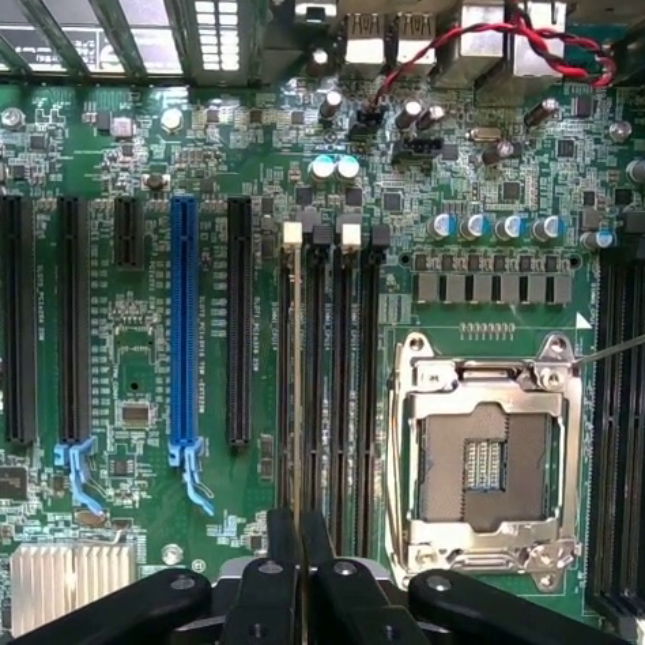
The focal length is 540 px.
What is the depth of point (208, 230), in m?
0.204
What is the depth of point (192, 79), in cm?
19.6
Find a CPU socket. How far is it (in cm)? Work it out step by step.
Position in the image: (482, 430)
Opposite edges: (483, 359), (483, 572)
Size in the image = 572 - 359 = 213 px
Actual size: about 8.5 cm
Depth = focal length * actual size / size in the image = 540 * 8.5 / 213 = 21.5 cm
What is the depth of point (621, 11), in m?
0.183
